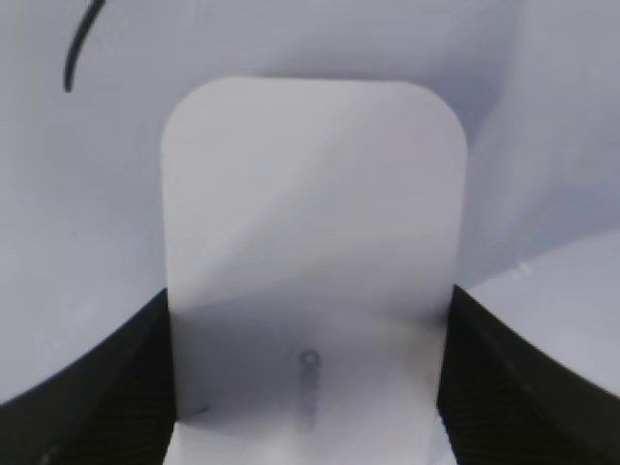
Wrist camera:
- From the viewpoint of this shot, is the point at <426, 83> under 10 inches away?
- yep
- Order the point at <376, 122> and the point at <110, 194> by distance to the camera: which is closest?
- the point at <376, 122>
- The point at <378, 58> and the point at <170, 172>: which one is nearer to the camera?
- the point at <170, 172>
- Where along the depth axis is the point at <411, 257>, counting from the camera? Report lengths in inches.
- 4.0 inches
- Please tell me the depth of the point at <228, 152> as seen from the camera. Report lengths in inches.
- 3.8 inches
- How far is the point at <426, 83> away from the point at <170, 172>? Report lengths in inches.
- 2.7 inches
